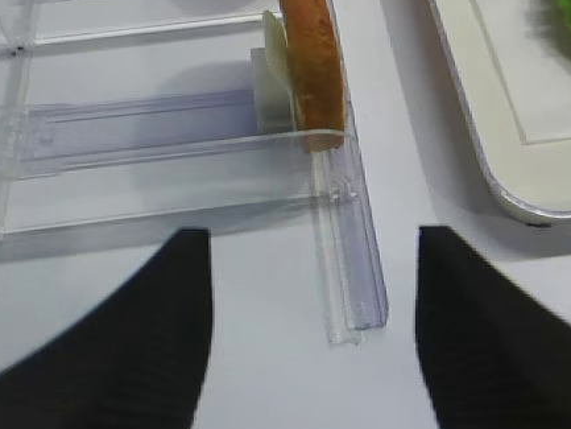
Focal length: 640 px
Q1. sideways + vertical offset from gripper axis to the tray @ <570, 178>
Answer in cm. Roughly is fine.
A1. 13 centimeters to the right / 7 centimeters down.

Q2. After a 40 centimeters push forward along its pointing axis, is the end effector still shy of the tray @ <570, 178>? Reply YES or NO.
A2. NO

